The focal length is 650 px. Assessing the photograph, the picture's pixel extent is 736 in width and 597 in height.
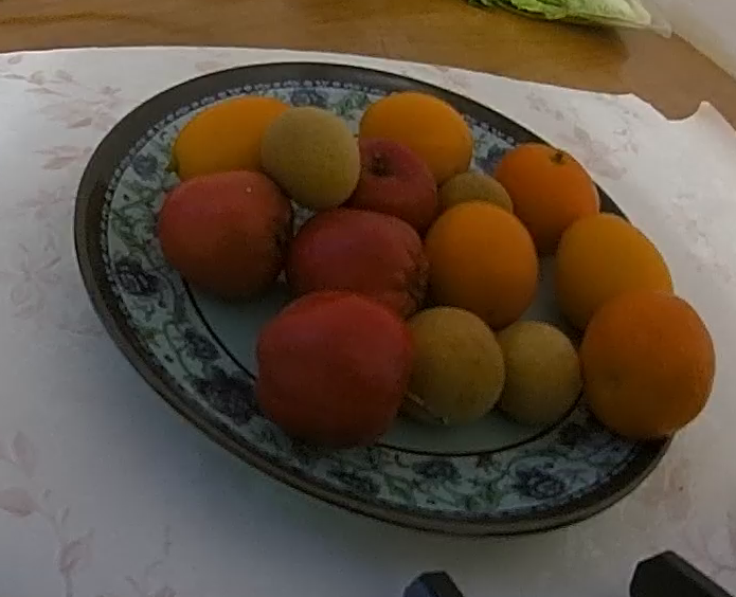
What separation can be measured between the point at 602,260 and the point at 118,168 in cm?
13.4

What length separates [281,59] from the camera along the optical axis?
28.6 cm

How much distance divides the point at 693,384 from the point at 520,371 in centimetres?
4.3

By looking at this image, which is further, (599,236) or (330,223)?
(599,236)

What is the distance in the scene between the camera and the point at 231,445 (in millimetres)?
115

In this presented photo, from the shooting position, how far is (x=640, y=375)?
13.9cm

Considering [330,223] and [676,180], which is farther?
[676,180]

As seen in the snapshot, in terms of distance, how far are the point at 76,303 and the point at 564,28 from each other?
43.4 centimetres

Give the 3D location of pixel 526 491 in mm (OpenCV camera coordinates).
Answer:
(37, 41, 138)

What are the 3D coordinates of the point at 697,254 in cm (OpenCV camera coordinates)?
(14.5, -2.4, 25.6)

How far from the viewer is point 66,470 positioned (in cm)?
12.1

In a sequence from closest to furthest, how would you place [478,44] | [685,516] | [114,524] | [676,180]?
1. [114,524]
2. [685,516]
3. [676,180]
4. [478,44]

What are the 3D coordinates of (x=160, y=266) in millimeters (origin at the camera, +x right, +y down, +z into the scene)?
(-51, -9, 157)

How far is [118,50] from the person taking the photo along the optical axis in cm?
26.5

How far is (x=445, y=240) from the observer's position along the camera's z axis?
0.525 feet

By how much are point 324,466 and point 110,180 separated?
96mm

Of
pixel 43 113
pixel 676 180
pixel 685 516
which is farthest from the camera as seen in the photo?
pixel 676 180

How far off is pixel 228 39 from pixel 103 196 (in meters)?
0.171

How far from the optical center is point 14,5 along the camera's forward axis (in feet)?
0.963

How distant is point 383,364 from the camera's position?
0.399 feet

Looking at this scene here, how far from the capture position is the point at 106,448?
12.7 cm

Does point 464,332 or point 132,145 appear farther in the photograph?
point 132,145

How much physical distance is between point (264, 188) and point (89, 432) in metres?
0.068
